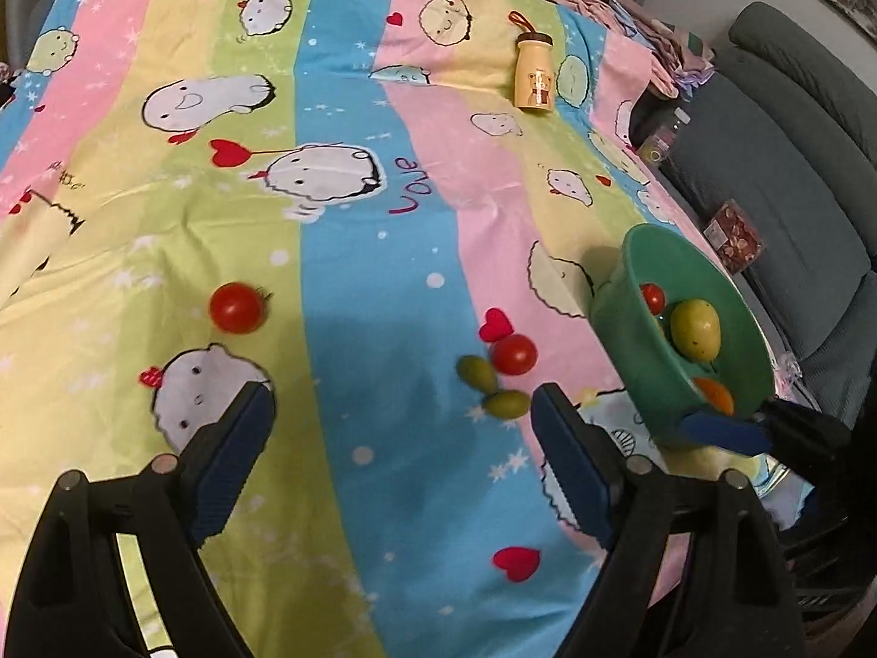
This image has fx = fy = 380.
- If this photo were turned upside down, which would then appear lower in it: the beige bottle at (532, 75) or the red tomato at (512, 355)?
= the beige bottle
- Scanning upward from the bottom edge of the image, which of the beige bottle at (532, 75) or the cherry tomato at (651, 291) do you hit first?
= the cherry tomato
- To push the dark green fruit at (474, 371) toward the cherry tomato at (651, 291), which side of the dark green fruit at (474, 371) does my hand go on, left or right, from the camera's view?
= left
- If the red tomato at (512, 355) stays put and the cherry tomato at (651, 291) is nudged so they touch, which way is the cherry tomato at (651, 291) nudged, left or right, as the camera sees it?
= left
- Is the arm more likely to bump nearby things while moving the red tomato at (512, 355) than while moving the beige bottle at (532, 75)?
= no
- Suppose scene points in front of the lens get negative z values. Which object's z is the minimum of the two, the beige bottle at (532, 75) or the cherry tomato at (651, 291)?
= the beige bottle
